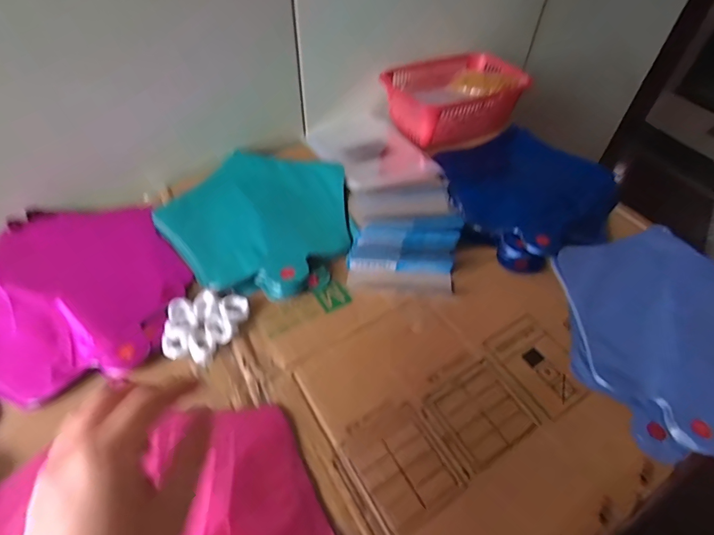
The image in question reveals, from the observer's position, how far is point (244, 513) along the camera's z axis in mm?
301

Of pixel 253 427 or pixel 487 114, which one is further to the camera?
pixel 487 114

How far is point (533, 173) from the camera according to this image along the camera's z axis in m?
0.648

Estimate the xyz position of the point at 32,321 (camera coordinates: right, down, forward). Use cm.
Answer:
(-32.3, 5.4, 41.3)

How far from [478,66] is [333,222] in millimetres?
440

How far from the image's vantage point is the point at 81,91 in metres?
0.614

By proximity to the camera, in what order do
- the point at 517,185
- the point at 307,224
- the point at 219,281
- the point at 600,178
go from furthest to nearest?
1. the point at 517,185
2. the point at 600,178
3. the point at 307,224
4. the point at 219,281

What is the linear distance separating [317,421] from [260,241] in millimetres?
216

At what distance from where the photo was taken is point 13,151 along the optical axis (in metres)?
0.604

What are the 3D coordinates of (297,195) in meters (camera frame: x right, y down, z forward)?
(-0.079, -0.095, 0.548)

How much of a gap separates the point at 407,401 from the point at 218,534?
177 millimetres

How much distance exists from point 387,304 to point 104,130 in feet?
1.771

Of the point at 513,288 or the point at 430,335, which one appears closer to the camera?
the point at 430,335

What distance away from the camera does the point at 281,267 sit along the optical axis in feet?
1.476

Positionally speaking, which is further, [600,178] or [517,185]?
[517,185]

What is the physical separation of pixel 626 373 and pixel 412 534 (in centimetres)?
25.2

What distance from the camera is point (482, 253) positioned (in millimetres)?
496

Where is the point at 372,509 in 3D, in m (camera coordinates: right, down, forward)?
(0.012, 0.187, 0.320)

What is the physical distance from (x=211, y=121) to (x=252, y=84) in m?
0.099

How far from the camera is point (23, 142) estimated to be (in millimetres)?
607

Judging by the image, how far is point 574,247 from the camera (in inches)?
19.34

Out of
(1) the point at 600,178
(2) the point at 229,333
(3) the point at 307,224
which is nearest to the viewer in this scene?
(2) the point at 229,333

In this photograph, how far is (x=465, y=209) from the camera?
538 mm
